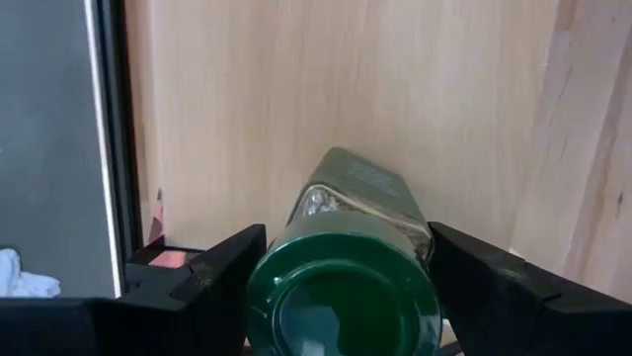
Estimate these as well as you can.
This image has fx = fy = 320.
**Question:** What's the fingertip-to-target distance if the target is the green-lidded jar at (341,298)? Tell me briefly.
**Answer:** 4.1 centimeters in a straight line.

